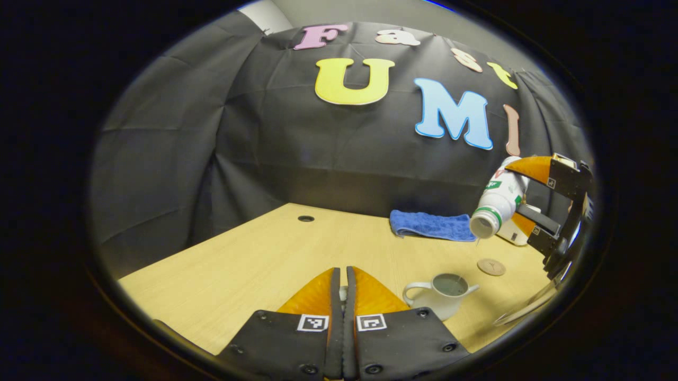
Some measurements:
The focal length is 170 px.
<question>At which pixel can you see a desk, and how far away, in centimetres?</question>
<answer>column 254, row 264, 26 cm</answer>
<question>Guess how far point column 395, row 280 is from the lens. Roughly is fine. Use a full sentence.</question>
<answer>Point column 395, row 280 lies at roughly 26 cm from the camera.</answer>
